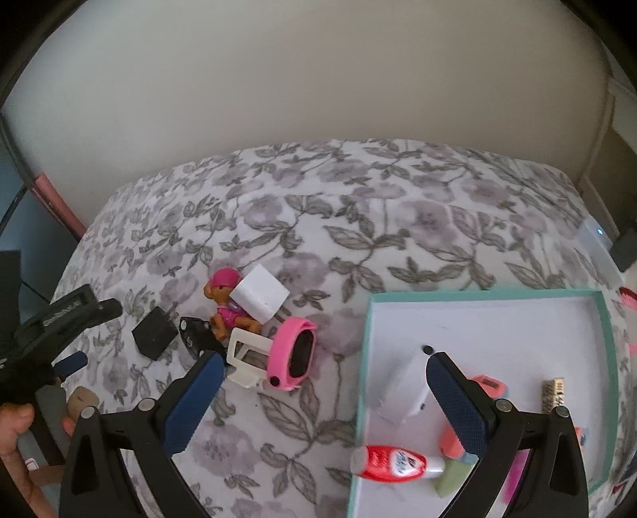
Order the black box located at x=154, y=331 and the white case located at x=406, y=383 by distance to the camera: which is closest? The white case, I think.
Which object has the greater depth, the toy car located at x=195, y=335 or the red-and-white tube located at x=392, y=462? It's the toy car.
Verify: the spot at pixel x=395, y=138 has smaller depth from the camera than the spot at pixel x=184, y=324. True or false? False
